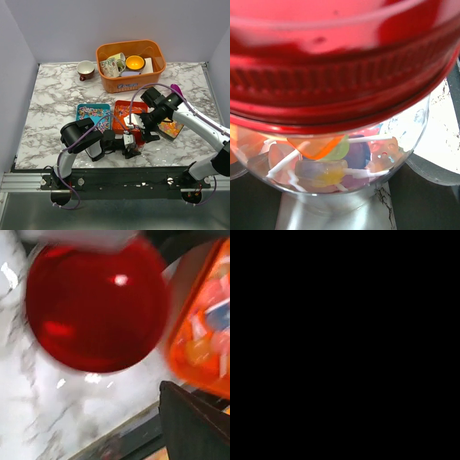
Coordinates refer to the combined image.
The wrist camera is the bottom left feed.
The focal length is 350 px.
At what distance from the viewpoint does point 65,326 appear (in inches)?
5.70

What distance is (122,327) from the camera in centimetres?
14.7

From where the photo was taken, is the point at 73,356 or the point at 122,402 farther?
the point at 122,402

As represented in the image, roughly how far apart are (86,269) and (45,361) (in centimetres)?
16.6

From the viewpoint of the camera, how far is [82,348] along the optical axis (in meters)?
0.15

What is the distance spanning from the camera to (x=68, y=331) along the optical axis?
14.5 cm

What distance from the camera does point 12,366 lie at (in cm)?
28.9

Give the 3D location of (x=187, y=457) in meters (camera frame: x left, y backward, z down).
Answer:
(-0.023, -0.116, 0.036)

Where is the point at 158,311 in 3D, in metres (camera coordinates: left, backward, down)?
(-0.017, -0.147, -0.014)

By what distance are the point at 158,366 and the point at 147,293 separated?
0.545 feet

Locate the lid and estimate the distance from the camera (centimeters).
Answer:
[96, 307], 14.3 centimeters

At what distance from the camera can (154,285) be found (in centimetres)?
14.3

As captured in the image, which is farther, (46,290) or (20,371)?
(20,371)

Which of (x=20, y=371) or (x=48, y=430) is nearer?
(x=20, y=371)

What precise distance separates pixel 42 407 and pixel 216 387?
14.6 cm

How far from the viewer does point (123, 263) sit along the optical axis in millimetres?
138

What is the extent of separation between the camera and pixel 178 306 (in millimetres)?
247
